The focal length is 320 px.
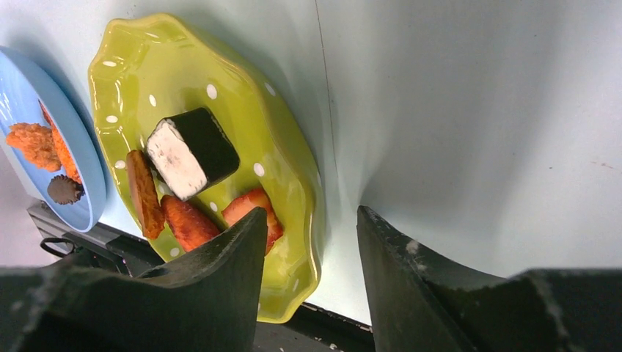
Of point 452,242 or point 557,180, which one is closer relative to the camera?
point 557,180

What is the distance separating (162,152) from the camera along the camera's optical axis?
6.63 inches

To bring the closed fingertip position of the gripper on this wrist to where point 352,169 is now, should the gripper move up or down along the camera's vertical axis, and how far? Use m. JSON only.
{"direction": "up", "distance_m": 0.021}

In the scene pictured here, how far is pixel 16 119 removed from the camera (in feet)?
1.19

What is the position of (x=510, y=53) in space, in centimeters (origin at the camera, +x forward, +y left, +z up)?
(9.3, -5.9, 3.7)

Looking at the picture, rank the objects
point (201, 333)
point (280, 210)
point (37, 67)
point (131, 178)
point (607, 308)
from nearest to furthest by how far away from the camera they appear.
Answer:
point (607, 308) → point (201, 333) → point (280, 210) → point (131, 178) → point (37, 67)

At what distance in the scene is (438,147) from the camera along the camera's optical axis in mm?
117

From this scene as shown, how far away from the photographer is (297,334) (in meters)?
0.23

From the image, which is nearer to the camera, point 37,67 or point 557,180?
point 557,180

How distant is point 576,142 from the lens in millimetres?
93

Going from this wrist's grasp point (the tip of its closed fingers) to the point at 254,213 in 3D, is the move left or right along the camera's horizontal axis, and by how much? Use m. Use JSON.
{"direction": "left", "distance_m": 0.024}

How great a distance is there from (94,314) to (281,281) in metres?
0.17

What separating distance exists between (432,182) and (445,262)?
0.157ft

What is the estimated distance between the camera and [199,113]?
6.43 inches

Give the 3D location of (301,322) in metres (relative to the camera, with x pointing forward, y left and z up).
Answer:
(0.224, 0.009, -0.103)

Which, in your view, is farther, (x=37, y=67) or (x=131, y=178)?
(x=37, y=67)

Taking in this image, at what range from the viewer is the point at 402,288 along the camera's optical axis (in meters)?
0.07

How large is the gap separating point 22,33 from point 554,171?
42.0 centimetres

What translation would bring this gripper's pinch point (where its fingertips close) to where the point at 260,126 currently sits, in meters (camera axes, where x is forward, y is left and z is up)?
(0.002, 0.025, 0.042)

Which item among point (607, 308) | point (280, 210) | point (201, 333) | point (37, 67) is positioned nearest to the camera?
point (607, 308)

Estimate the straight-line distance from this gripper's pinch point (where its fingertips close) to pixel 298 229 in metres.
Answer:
0.02

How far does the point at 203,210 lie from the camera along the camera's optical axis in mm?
212

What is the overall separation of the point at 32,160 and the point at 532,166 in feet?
1.35

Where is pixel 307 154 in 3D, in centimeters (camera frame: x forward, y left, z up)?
(14.2, 0.3, 1.0)

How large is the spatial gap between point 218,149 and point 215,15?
0.07m

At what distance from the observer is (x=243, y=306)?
0.09m
